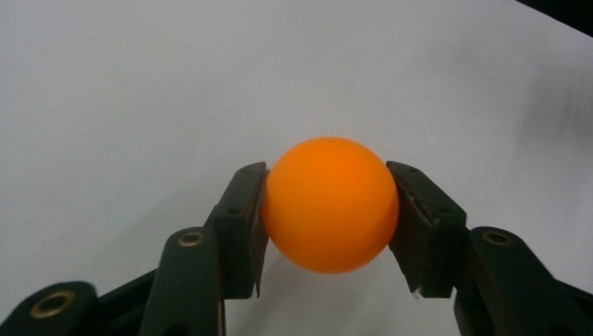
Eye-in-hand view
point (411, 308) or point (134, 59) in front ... point (411, 308)
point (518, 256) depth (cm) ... 6
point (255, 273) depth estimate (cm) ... 8
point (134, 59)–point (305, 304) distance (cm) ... 17
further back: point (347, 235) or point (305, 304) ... point (305, 304)
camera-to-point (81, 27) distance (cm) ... 19
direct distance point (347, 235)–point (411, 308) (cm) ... 10
